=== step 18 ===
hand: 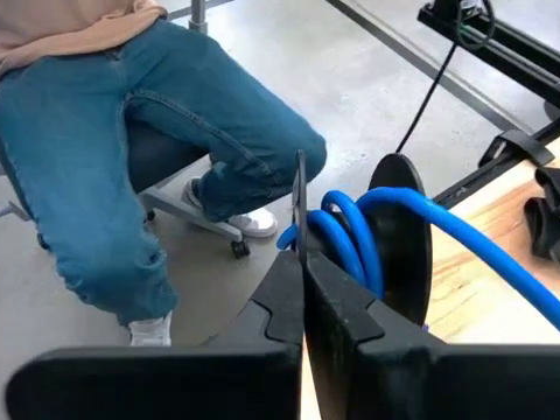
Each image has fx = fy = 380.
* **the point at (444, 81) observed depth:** 68.7 inches
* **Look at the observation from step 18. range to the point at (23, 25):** 25.5 inches
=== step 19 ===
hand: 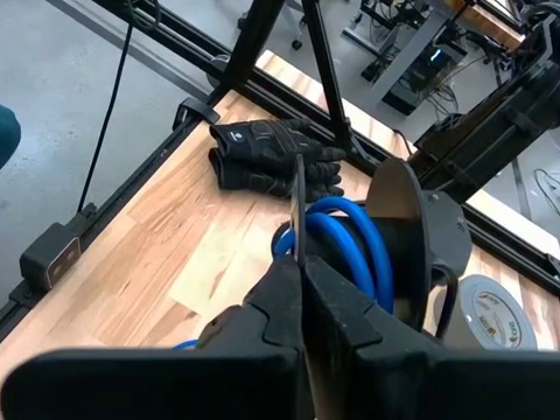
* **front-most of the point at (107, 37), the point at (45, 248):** The point at (45, 248)
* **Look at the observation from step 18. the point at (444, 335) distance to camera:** 13.1 inches
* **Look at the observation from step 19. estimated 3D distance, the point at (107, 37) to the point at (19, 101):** 23.8 inches
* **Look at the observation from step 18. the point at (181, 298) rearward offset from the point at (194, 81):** 15.3 inches
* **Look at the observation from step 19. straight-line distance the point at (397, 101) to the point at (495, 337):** 88.8 inches
